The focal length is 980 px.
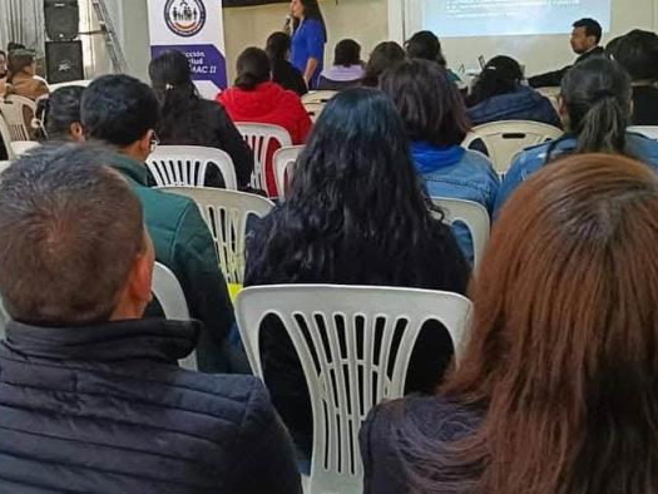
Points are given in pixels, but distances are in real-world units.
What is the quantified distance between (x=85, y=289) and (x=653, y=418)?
2.25ft

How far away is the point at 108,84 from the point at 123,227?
155 cm

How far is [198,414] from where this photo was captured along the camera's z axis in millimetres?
1196

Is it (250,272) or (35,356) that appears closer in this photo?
(35,356)

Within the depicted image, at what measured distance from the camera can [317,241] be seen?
6.55ft

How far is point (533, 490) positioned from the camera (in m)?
0.93

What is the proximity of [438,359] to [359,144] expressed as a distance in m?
0.47

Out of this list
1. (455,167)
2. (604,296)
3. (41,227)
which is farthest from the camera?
(455,167)

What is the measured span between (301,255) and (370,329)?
1.00 feet

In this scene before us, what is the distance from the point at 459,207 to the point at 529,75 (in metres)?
5.64

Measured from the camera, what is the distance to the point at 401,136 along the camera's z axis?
2064mm

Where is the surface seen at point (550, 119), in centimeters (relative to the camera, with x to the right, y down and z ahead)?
(103, -59, 455)

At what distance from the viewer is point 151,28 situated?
320 inches

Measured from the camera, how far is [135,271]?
128 cm

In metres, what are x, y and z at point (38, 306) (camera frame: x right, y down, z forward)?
(-0.37, 0.07, 1.23)

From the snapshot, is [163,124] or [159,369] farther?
[163,124]

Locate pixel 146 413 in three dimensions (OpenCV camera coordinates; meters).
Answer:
(-0.22, 0.20, 1.20)

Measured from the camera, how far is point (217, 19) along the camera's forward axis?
7.78 m

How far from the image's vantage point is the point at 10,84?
6.73 m

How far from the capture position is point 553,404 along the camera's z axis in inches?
36.8

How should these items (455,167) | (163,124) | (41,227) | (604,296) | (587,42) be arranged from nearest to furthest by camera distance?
(604,296)
(41,227)
(455,167)
(163,124)
(587,42)

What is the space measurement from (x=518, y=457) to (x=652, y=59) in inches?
153
